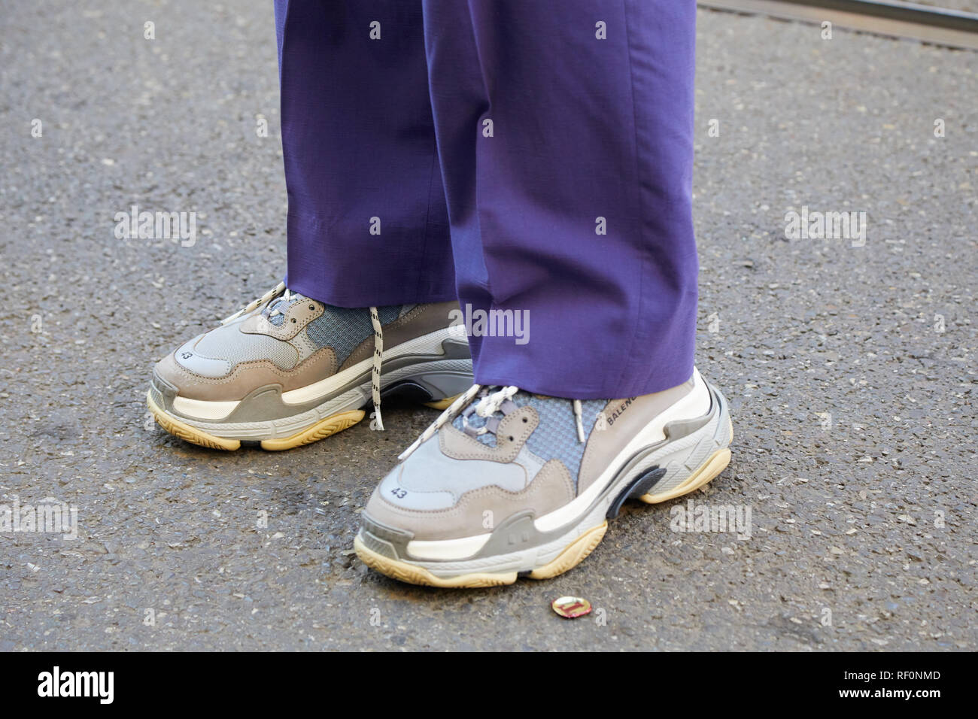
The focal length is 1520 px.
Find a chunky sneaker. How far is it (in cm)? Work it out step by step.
Pixel: (536, 481)
Endpoints: (354, 543), (727, 417)
Apparent span = √((727 − 354)² + (543 − 417)²) = 394 px
True span ≈ 27.3 cm
Distance = focal length × true span / apparent span = 1520 × 27.3 / 394 = 105.3 cm
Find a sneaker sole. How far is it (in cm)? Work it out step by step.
Pixel: (579, 536)
Endpoints: (385, 574), (729, 459)
Apparent span = √((729 − 385)² + (574 − 459)²) = 363 px
True span ≈ 25.1 cm
Distance = focal length × true span / apparent span = 1520 × 25.1 / 363 = 105.1 cm
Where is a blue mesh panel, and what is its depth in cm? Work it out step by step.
Pixel: (346, 328)
Endpoints: (310, 338), (400, 310)
Apparent span = √((400 − 310)² + (338 − 310)²) = 94 px
True span ≈ 7.5 cm
Distance = focal length × true span / apparent span = 1520 × 7.5 / 94 = 121.3 cm
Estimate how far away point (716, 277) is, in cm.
152.8
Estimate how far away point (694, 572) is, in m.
1.067
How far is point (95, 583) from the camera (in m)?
1.059
